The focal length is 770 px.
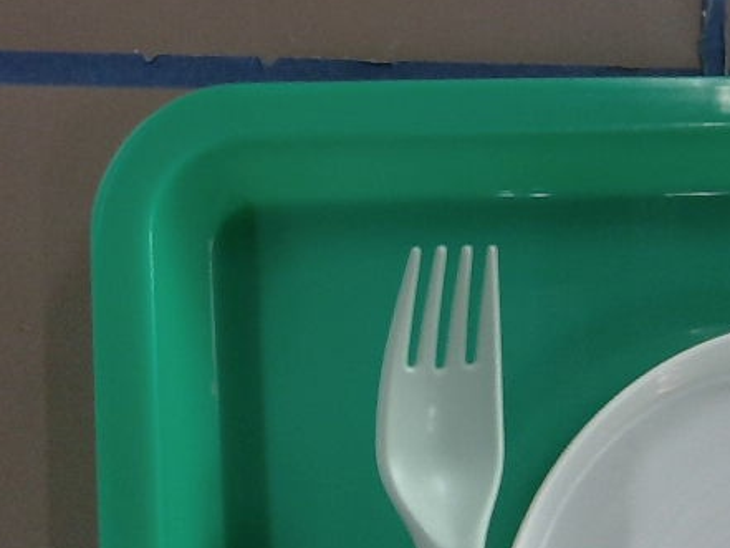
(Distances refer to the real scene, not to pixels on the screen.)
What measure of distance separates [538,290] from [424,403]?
5.3 centimetres

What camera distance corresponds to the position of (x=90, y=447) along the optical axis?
0.208 metres

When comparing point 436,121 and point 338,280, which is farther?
point 338,280

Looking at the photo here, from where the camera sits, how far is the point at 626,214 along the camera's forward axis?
0.222 metres

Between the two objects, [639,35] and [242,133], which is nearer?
[242,133]

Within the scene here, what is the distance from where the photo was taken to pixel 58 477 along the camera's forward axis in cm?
20.6

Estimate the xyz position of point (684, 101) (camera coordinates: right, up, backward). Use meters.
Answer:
(0.082, 0.044, -0.194)

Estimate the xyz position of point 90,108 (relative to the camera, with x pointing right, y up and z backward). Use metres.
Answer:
(-0.076, 0.046, -0.218)

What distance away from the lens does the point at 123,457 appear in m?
0.177

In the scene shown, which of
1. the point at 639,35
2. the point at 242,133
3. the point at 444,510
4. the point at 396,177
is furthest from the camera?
the point at 639,35

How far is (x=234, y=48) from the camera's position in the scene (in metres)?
0.222

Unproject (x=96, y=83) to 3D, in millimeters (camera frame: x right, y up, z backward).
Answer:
(-74, 53, -219)

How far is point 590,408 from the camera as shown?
215 mm

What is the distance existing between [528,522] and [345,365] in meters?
0.064

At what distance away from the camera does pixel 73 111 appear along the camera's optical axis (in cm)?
21.7

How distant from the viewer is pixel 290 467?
0.680ft

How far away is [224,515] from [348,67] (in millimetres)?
129

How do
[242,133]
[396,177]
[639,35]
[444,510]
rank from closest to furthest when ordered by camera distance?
[444,510] < [242,133] < [396,177] < [639,35]

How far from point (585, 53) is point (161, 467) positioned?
16.6 cm

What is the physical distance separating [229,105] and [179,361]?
0.211 ft

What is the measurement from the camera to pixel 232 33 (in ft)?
0.731

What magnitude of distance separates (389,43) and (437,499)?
0.130 m
